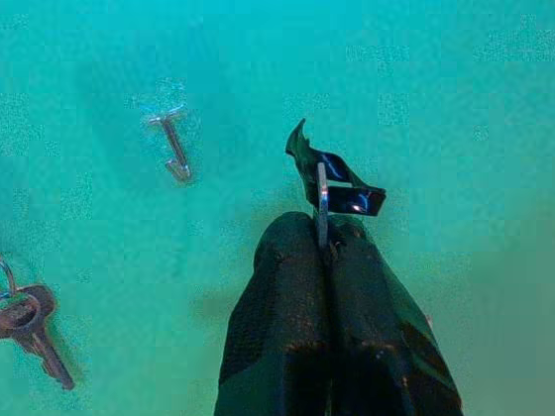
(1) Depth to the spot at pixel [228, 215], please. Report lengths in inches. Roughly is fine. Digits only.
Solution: 7
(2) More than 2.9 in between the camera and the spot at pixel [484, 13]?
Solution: yep
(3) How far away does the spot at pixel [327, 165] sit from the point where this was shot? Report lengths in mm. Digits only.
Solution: 98
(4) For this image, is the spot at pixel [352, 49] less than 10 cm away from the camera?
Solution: nope
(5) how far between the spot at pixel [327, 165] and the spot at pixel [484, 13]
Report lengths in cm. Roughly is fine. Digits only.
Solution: 10
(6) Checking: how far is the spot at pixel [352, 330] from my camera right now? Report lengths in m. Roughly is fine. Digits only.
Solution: 0.06
